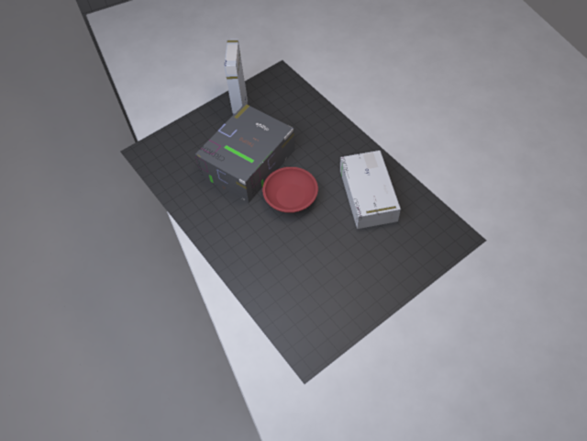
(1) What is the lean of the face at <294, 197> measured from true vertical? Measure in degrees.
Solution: 90
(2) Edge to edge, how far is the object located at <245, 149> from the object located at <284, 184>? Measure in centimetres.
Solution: 0.9
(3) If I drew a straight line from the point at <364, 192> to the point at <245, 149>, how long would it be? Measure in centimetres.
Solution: 24.9
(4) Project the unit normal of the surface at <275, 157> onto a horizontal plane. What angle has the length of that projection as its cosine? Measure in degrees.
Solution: 0
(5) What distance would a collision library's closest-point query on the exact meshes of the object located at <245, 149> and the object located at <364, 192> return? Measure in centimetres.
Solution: 10.9
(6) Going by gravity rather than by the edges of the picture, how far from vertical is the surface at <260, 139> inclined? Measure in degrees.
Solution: 90
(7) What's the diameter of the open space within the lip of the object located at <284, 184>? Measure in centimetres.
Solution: 9.9
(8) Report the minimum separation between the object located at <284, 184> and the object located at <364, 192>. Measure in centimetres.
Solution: 5.8
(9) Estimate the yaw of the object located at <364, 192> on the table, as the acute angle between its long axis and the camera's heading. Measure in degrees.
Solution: 7
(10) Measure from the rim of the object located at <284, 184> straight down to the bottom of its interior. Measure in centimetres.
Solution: 2.3
